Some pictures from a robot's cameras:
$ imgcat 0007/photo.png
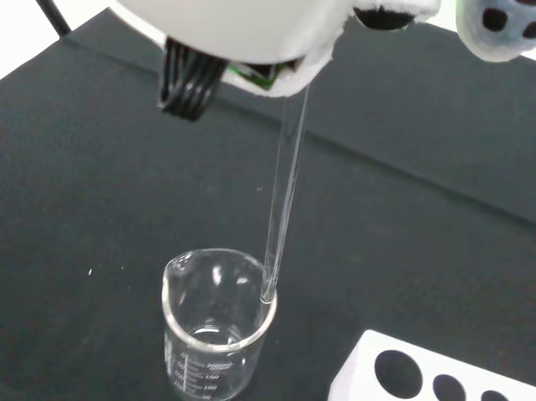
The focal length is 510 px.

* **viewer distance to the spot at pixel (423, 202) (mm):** 518
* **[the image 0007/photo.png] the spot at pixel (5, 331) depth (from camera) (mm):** 373
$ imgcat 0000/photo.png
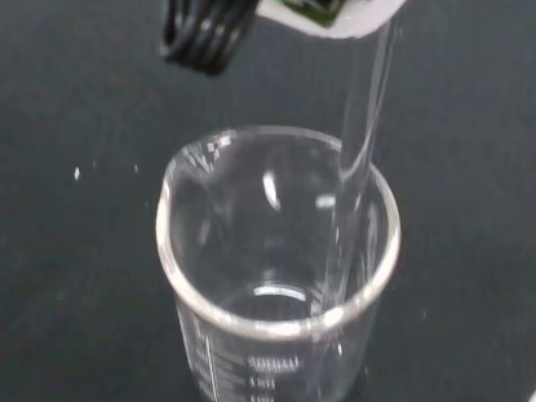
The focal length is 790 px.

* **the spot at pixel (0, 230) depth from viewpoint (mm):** 333
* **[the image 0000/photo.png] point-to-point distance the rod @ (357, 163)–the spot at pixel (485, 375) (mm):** 115
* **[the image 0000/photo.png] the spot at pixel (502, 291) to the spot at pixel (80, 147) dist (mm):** 192
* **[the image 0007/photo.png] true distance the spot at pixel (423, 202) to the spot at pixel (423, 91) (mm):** 191
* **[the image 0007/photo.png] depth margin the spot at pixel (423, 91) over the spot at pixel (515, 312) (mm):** 195
